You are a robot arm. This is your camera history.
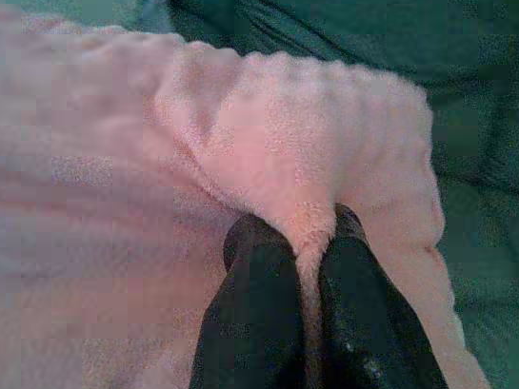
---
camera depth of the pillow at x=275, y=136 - 3.8 inches
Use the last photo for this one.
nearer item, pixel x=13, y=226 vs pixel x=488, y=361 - Pixel x=13, y=226
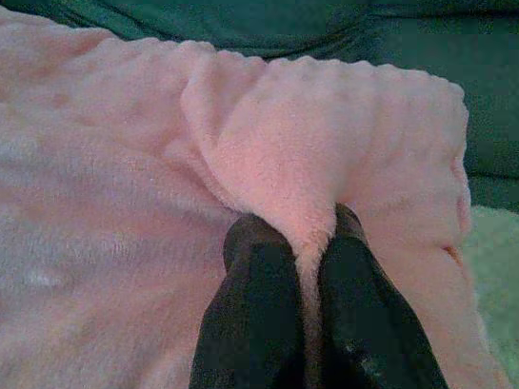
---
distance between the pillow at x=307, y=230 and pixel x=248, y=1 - 20.5 inches
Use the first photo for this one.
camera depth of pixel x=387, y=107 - 5.8 inches
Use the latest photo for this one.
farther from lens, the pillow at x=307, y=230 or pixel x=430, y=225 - Pixel x=430, y=225
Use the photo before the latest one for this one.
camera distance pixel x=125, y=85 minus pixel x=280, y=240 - 2.1 inches
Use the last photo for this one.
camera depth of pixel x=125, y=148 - 4.2 inches
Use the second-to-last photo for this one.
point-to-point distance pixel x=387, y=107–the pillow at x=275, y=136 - 2.8 inches
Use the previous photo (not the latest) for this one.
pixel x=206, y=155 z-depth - 4.1 inches
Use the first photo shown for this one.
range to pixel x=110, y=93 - 4.9 inches
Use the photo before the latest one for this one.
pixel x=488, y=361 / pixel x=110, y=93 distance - 21.3 inches
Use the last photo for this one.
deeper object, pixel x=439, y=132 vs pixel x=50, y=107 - Pixel x=439, y=132
